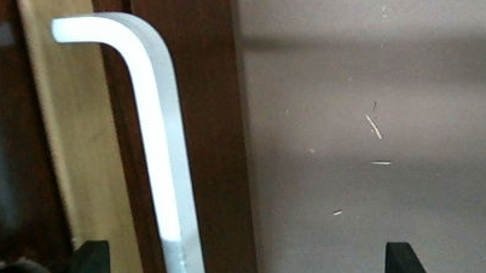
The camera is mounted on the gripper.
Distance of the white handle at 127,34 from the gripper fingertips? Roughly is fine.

3 in.

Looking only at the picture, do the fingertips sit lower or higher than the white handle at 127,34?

Lower.

